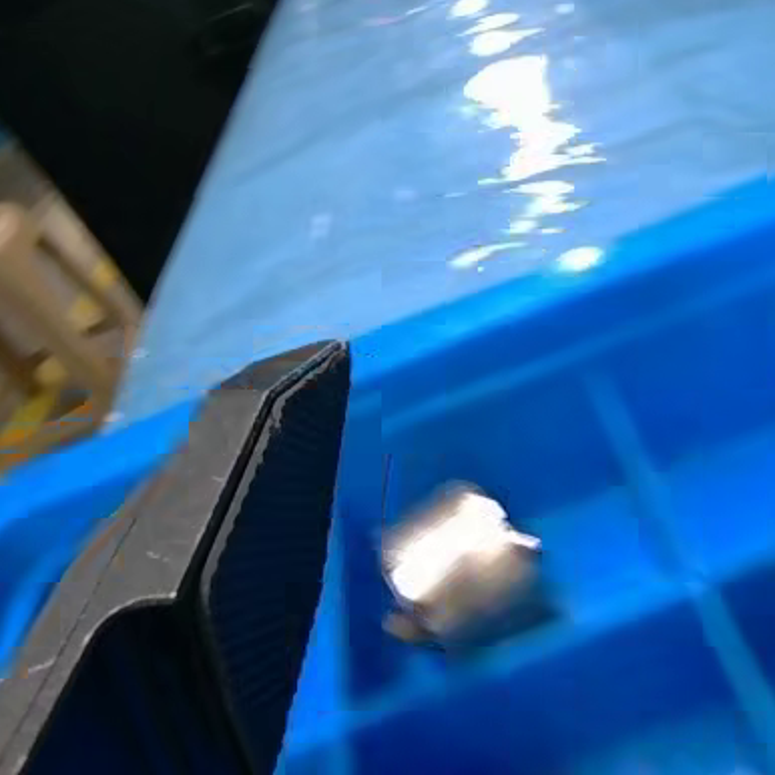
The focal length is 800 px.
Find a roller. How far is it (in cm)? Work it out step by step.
Location: (450, 553)
Endpoints: (462, 482), (469, 650)
Apparent size = sqrt((469 - 462)^2 + (650 - 482)^2) = 168 px
True size ≈ 2.9 cm
Depth = focal length * true size / apparent size = 800 * 2.9 / 168 = 13.8 cm
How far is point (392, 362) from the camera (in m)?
0.137
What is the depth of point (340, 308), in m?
0.275
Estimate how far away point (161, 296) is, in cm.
32.5
